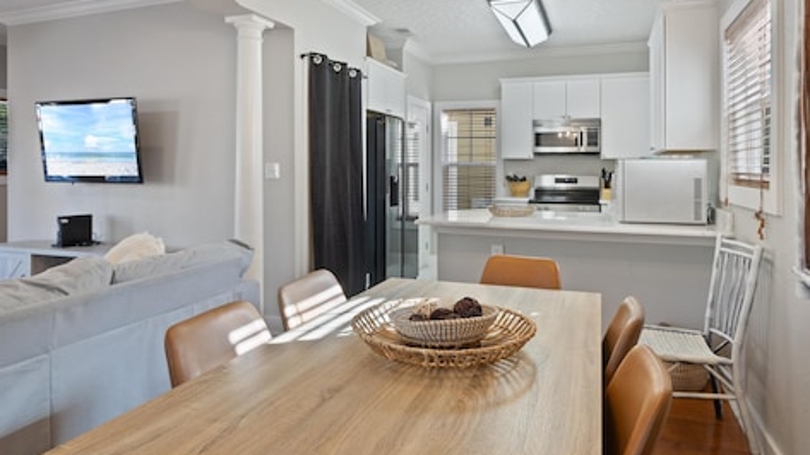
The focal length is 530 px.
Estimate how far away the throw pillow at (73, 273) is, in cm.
196.5
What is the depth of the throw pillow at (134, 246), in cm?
282.6
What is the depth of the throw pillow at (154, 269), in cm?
224.6
